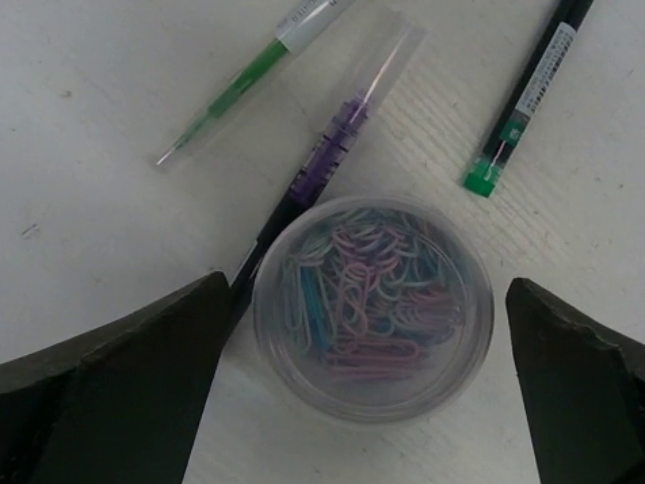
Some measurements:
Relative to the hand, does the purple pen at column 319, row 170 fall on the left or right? Horizontally, the purple pen at column 319, row 170 is offset from the gripper to the left.
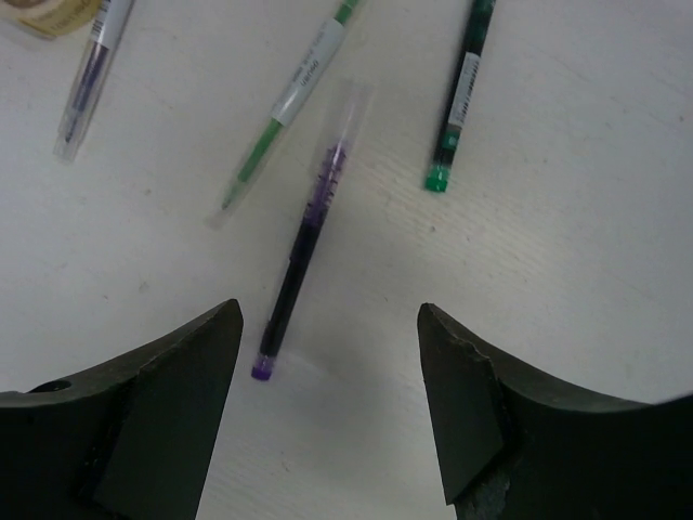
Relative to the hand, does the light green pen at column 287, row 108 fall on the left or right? Horizontally, the light green pen at column 287, row 108 is offset from the gripper to the left.
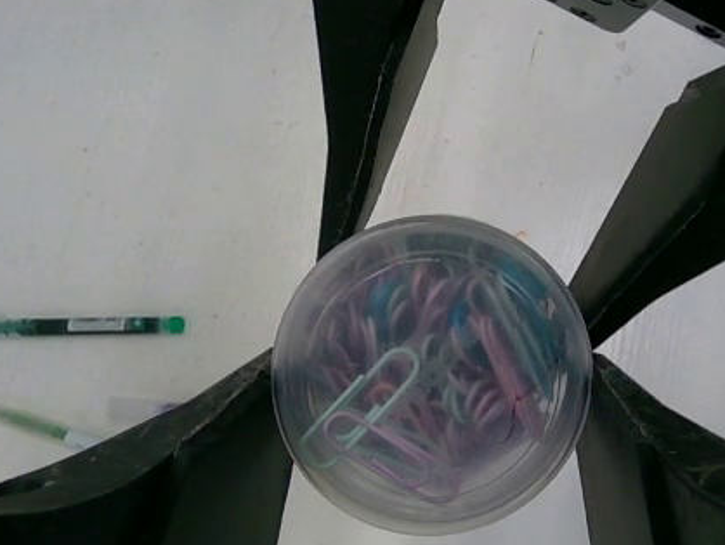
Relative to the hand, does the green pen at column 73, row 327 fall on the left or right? Horizontally, the green pen at column 73, row 327 is offset from the gripper to the left.
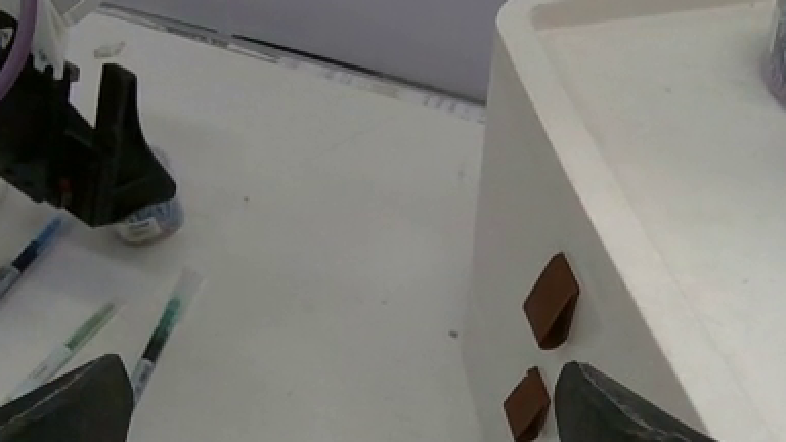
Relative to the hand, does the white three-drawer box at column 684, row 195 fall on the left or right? Horizontally, the white three-drawer box at column 684, row 195 is offset from the gripper to the right.
